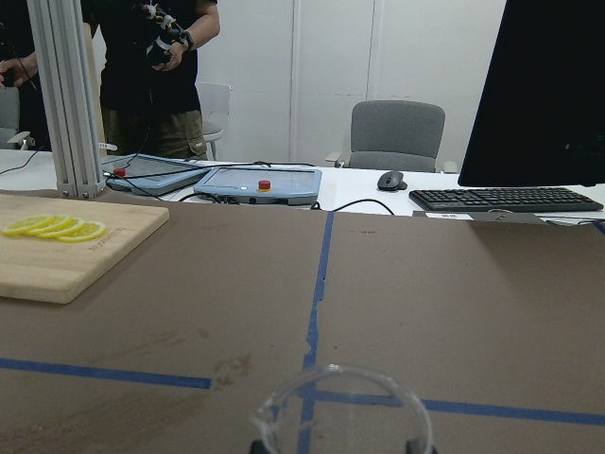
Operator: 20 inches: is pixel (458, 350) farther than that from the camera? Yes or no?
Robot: no
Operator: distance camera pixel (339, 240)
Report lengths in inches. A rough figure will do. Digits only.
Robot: 23
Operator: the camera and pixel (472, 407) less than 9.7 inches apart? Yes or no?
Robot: no
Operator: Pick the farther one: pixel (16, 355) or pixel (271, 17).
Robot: pixel (271, 17)
